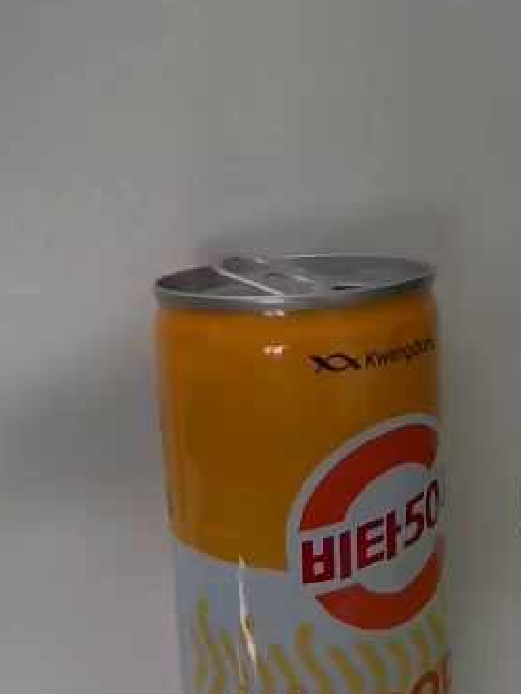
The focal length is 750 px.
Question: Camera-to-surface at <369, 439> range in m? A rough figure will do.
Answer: around 0.12 metres

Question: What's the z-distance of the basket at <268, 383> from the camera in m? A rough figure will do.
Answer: No basket in view, so I can't say.

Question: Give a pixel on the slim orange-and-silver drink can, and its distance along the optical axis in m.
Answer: <310, 565>, 0.12 metres

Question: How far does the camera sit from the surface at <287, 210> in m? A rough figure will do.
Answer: around 0.16 metres

